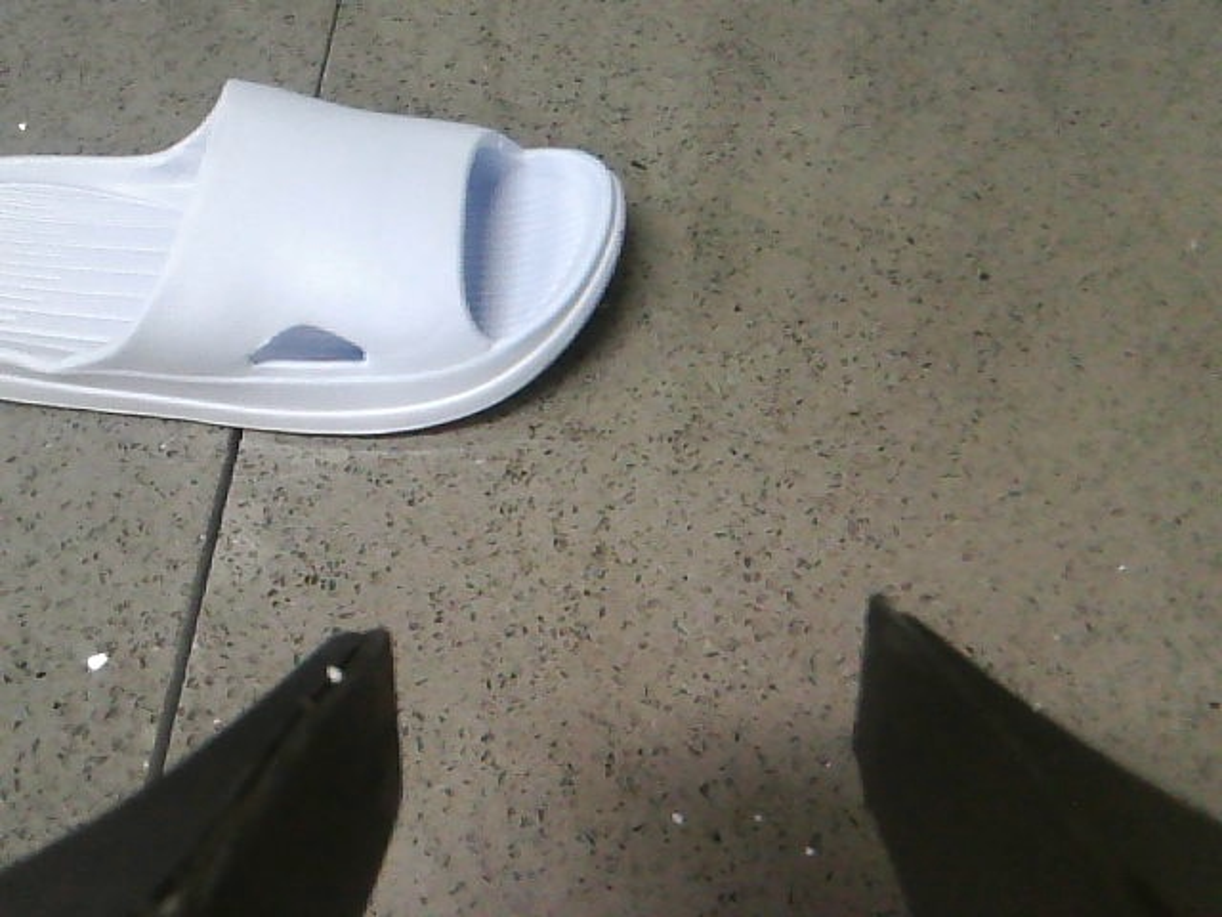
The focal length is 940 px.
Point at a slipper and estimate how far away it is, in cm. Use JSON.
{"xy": [319, 266], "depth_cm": 26.2}
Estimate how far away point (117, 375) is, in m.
0.272
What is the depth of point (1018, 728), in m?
0.085
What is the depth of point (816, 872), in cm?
22.1
